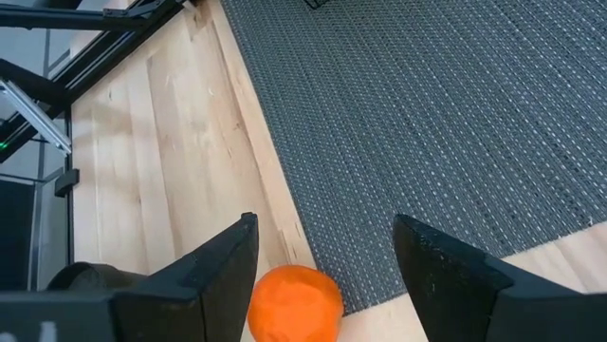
the orange at (x=295, y=303) lateral displacement from the gripper axis: Left: 1.5 cm
remaining stroke from the gripper tips to the orange at (x=295, y=303): 7.5 cm
